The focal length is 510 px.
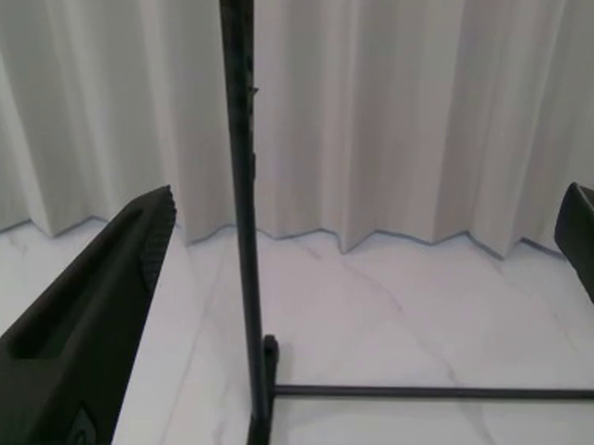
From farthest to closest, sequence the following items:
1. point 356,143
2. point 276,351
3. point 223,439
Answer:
point 356,143, point 276,351, point 223,439

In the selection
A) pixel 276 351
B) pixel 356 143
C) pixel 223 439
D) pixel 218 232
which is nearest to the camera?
pixel 223 439

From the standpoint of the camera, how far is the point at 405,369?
0.999 metres

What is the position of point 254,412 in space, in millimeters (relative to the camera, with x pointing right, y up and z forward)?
(-68, -315, 843)

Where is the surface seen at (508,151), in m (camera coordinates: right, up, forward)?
(0.520, 0.174, 1.205)

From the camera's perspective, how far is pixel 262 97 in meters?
1.204

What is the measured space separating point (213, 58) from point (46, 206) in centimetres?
58.6

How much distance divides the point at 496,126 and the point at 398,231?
0.385 metres

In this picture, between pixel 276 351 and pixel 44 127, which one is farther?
pixel 44 127

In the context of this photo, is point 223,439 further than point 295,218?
No

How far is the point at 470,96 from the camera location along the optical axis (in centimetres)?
116.7

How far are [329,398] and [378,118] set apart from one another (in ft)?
2.175

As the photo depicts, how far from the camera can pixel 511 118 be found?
1.169 m

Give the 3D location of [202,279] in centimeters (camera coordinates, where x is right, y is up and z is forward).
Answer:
(-22.1, -13.8, 122.9)

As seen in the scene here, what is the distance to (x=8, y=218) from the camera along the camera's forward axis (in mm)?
1387

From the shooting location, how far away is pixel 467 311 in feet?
3.751

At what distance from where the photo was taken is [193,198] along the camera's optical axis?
1325mm

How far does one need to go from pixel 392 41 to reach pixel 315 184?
1.351ft

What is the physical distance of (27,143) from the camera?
4.090 feet

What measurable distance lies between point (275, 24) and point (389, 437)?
86.7 centimetres

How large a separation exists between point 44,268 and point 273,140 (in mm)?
637

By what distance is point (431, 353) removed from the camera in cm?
103.1

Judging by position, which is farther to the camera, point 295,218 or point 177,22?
point 295,218
